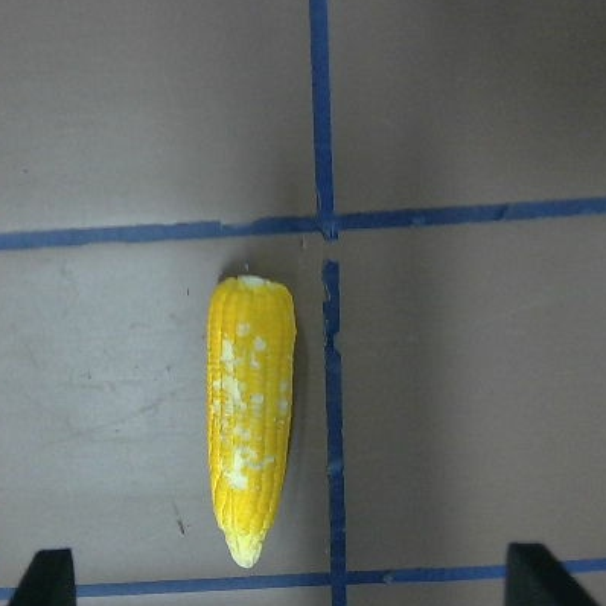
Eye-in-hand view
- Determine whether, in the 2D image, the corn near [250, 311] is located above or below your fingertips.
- above
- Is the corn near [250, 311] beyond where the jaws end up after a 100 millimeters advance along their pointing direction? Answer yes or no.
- yes
